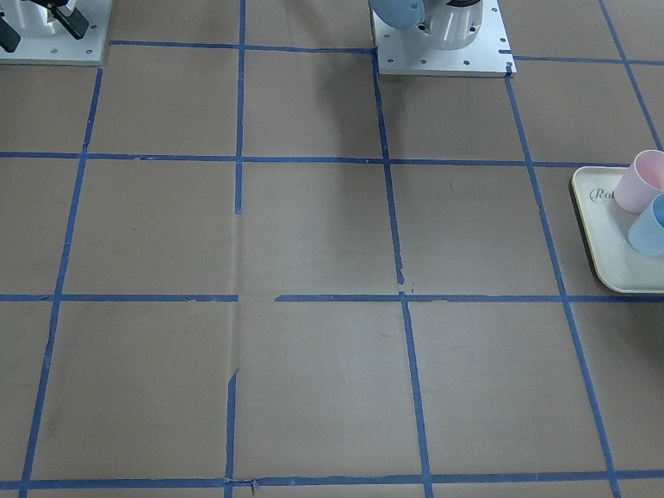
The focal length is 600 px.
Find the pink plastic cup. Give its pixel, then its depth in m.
(652, 173), 0.934 m
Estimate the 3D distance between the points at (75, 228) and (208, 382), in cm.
31.0
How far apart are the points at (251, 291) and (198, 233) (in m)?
0.124
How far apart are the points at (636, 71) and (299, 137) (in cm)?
64.3
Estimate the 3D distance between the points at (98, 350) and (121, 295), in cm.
8.0
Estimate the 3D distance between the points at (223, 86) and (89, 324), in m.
0.458
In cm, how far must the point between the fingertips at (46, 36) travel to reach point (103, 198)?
37.9
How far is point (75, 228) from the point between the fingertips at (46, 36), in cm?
38.2
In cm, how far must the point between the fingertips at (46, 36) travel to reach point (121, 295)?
39.2
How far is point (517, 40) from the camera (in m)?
1.134
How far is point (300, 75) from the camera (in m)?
1.064
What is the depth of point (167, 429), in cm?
76.2
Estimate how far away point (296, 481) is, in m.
0.740
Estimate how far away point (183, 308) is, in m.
0.840
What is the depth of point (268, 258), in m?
0.886
